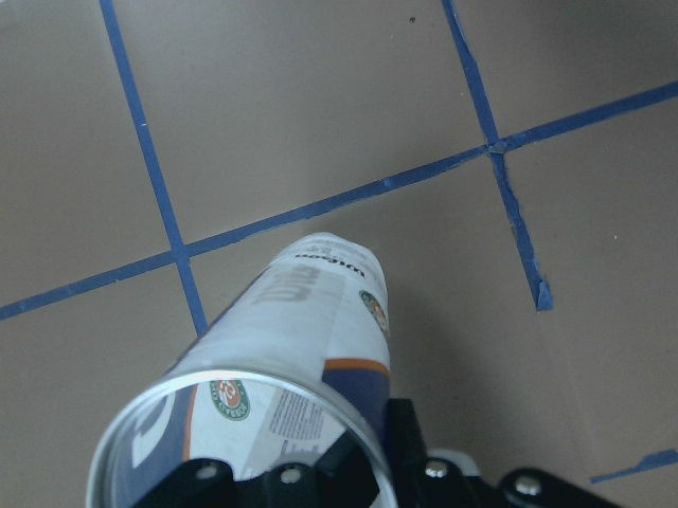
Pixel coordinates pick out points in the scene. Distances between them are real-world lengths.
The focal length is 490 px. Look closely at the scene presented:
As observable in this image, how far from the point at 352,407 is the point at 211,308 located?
0.857ft

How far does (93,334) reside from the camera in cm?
38.7

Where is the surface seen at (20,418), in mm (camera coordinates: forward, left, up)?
(396, 263, -135)

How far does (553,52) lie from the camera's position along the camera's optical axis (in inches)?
13.36

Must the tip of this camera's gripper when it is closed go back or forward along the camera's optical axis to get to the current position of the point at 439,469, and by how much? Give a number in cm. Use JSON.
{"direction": "back", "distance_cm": 4.8}

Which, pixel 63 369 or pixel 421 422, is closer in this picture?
pixel 421 422

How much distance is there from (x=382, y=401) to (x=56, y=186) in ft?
1.148

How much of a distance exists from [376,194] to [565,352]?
0.173 m

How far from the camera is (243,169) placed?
0.368 metres

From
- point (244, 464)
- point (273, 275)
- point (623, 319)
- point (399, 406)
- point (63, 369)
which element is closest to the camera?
point (399, 406)

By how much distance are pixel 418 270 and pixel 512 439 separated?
5.40 inches

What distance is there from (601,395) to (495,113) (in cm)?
21.0

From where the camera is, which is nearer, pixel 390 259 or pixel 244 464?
pixel 244 464

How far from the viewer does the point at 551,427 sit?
345 mm

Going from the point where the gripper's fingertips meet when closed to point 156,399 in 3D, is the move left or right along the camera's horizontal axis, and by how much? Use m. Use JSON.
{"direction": "left", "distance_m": 0.066}

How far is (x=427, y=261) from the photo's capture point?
0.353 meters

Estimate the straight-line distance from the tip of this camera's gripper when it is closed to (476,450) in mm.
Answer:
224

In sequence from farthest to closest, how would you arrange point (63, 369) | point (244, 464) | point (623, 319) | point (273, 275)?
point (63, 369) > point (623, 319) > point (273, 275) > point (244, 464)

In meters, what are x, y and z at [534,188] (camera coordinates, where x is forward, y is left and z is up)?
(0.343, -0.133, 0.045)

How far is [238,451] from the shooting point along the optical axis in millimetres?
188

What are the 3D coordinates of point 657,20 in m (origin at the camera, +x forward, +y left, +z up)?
(0.331, -0.213, 0.158)

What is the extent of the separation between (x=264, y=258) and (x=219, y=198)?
57mm

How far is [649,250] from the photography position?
0.334 m

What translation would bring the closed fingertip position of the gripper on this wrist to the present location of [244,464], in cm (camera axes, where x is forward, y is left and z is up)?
(2.5, 4.9, -2.1)

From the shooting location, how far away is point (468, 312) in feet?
1.149

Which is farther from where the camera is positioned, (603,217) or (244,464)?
(603,217)

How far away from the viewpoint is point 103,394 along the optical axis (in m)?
0.387
